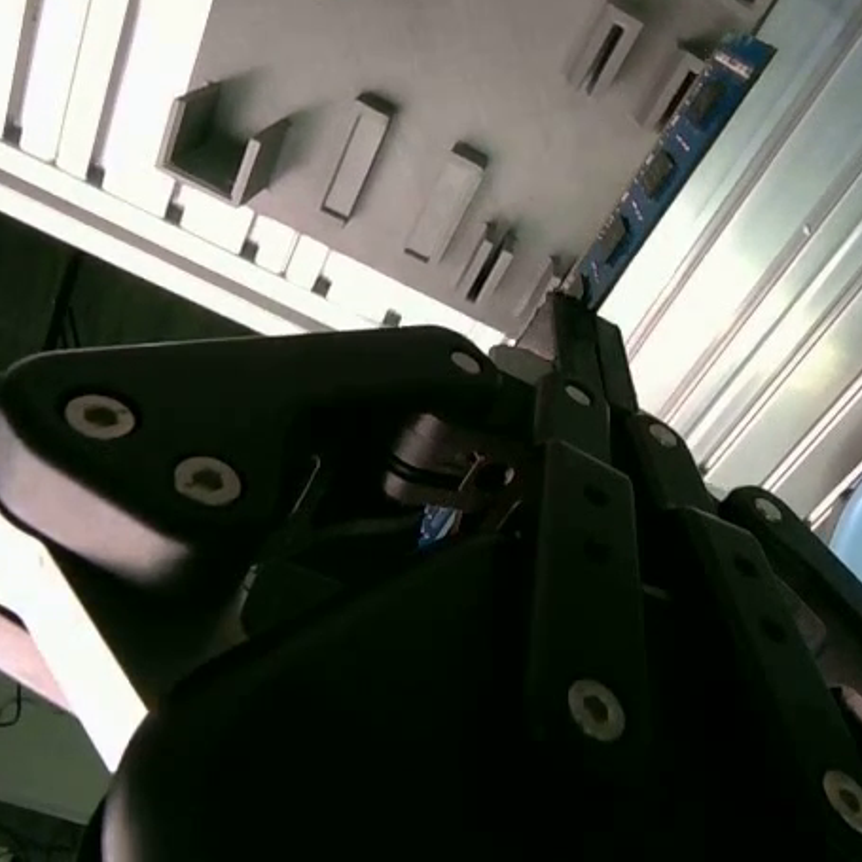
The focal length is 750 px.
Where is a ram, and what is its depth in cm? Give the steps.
Location: (675, 152)
Opposite edges: (582, 289), (753, 39)
Size in pixels = √((753 - 582)² + (289 - 39)²) = 303 px
Actual size ≈ 6.4 cm
Distance = focal length × actual size / size in pixels = 750 × 6.4 / 303 = 15.8 cm
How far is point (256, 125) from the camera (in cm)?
34.2
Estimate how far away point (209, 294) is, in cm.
39.2
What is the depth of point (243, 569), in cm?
7.4
